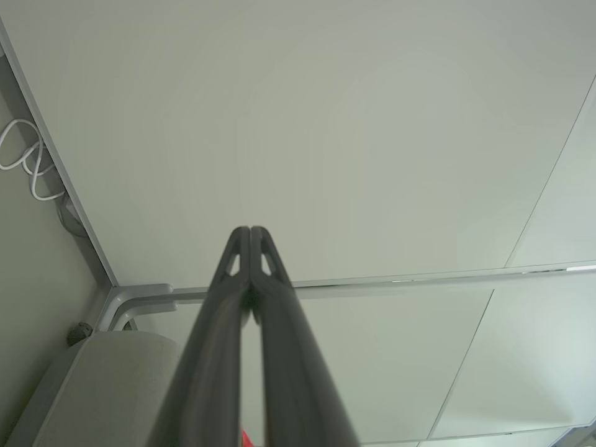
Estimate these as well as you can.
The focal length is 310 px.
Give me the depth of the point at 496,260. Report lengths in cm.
96.4
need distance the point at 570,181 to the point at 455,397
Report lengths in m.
0.979
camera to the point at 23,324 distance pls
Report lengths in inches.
23.0
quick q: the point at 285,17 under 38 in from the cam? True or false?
true
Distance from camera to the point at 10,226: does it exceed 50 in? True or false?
false
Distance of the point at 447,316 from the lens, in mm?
1070
